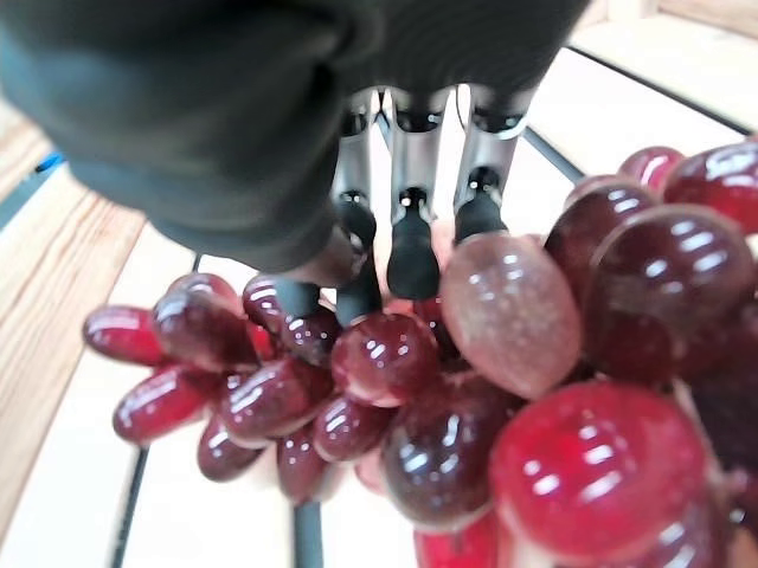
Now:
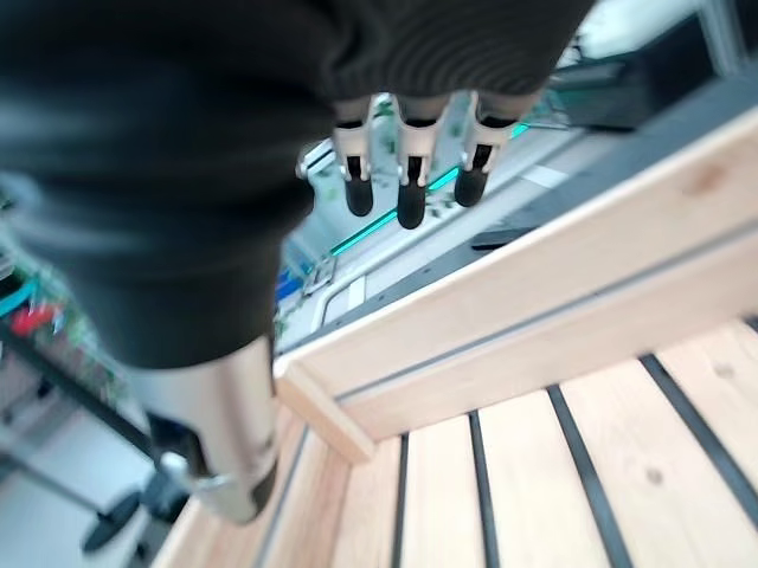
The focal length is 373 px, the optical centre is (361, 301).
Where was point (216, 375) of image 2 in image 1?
moved
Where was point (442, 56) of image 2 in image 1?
on the gripper
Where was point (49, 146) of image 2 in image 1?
moved
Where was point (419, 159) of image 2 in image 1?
moved
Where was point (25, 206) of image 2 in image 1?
moved
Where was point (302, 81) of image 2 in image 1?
on the gripper
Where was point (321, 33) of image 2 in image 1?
on the gripper
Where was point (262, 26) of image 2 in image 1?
on the gripper
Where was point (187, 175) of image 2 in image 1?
on the gripper
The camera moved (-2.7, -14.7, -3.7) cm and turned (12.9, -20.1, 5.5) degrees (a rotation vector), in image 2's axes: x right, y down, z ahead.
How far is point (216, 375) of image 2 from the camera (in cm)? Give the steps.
Match in image 1: it moved, so can't triangulate
Depth by eye ≈ 7.5 cm
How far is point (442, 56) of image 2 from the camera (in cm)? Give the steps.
Match in image 1: it moves with the camera, so can't triangulate
Depth by eye ≈ 6.1 cm
